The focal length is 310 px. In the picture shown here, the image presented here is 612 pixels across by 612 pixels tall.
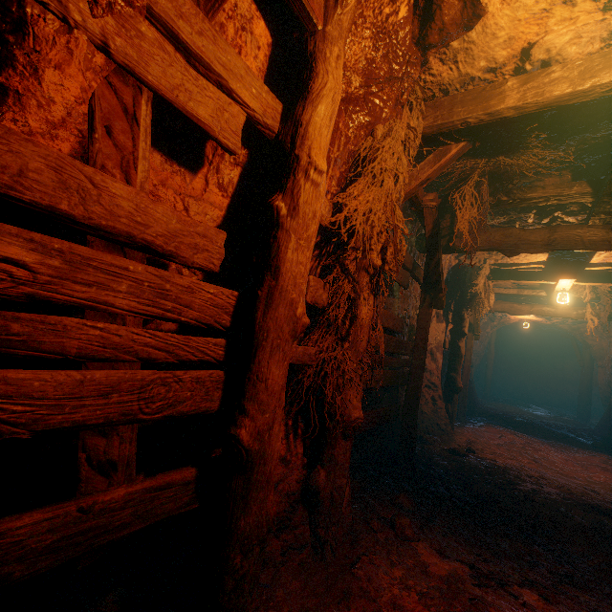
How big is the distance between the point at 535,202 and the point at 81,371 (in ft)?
17.2

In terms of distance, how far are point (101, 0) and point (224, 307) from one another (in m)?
1.36

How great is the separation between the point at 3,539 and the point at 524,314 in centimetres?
1172

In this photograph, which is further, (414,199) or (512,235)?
(512,235)

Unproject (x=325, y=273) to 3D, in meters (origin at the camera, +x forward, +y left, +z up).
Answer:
(3.05, -0.20, 0.32)

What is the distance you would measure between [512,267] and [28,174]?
30.8 ft

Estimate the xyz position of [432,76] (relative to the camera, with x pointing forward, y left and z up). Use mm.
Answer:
(3012, -1247, 2263)

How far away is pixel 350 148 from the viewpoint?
2.85 meters

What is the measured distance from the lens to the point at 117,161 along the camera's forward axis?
1337 mm

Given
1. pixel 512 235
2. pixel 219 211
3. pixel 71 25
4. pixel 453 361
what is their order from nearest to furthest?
pixel 71 25
pixel 219 211
pixel 512 235
pixel 453 361

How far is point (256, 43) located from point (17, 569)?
295 cm

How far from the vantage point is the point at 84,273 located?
3.97ft

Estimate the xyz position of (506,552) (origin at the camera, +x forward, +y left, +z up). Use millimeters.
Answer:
(3303, -2162, -2658)

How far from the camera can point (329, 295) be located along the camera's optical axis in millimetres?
2746

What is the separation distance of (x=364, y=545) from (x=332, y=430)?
1.16 meters

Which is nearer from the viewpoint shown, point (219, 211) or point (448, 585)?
point (219, 211)

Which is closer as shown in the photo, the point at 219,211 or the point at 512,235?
the point at 219,211

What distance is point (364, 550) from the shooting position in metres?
2.73

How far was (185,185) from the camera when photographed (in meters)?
1.85

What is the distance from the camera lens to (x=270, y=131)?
1.98 meters

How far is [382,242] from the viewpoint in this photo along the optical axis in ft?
9.29

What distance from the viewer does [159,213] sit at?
1419 mm

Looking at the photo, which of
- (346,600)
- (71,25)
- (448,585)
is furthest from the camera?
(448,585)
